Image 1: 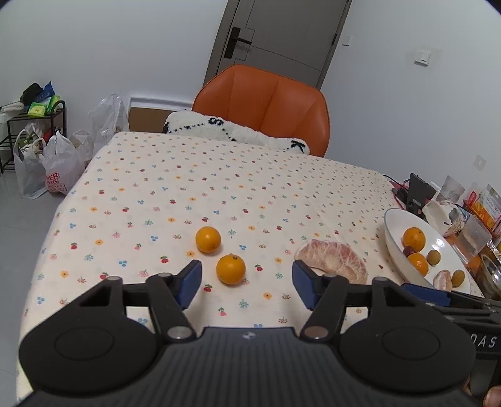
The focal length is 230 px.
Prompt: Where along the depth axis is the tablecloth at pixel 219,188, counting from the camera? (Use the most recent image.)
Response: 0.316 m

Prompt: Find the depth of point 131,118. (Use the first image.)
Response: 1.352 m

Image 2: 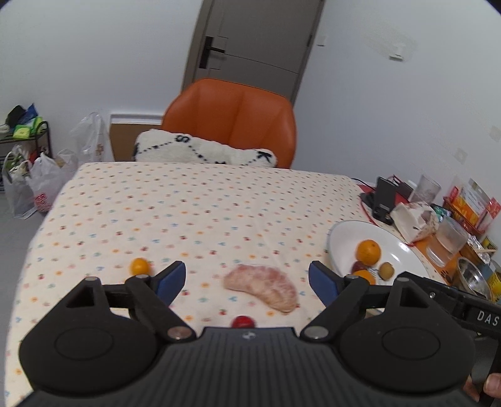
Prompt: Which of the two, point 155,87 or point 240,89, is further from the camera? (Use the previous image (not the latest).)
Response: point 155,87

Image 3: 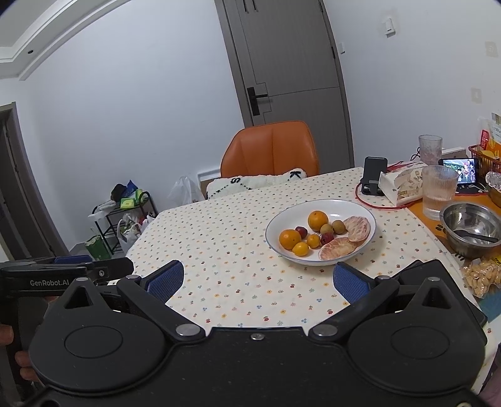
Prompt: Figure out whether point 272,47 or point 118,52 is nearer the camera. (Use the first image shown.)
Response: point 118,52

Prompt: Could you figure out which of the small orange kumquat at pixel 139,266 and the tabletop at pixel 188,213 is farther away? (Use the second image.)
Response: the tabletop

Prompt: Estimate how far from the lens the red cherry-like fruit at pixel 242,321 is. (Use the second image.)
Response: 0.205 m

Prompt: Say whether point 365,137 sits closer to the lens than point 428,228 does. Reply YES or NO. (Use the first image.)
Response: NO

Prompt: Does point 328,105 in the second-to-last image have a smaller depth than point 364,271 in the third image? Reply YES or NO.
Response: NO

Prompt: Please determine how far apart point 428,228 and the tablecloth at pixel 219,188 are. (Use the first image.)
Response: 0.394 m

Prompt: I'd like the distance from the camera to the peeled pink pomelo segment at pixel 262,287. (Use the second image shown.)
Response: 0.256 m

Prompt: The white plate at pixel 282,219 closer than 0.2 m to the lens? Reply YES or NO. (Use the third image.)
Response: NO

